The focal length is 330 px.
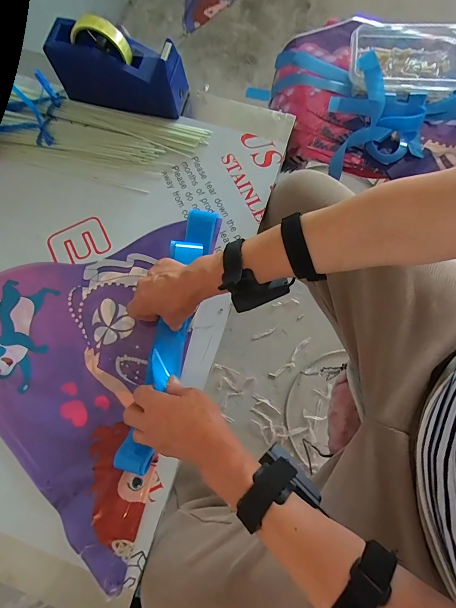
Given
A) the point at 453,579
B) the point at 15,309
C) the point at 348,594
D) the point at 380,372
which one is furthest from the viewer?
the point at 15,309

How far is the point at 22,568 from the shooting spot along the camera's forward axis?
42.3 cm

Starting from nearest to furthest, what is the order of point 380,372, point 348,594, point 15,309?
point 348,594
point 380,372
point 15,309

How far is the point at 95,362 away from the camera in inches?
19.13

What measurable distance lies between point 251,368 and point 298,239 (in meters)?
0.650

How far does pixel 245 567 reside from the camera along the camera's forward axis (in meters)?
0.391

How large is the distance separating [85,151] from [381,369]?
564 millimetres

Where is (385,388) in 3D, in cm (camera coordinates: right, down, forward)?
(18.6, 10.0, 39.2)

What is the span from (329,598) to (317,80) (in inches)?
28.32

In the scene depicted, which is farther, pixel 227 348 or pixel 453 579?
pixel 227 348

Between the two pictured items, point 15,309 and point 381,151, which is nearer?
point 15,309

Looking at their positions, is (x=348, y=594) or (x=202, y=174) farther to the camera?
(x=202, y=174)

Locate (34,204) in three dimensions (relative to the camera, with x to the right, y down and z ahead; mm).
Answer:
(-321, -165, 550)

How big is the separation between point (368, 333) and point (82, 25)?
0.581m

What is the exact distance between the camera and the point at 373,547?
27.6cm

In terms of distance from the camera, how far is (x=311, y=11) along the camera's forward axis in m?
1.188

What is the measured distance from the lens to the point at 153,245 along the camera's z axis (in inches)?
20.79

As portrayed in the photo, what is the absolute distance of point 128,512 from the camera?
431 millimetres

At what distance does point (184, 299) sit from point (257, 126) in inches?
13.91

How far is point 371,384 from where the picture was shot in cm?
40.4

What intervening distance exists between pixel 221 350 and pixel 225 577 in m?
0.583

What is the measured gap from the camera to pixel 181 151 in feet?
1.817

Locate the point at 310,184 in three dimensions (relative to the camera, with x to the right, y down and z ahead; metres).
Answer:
(0.128, -0.187, 0.517)
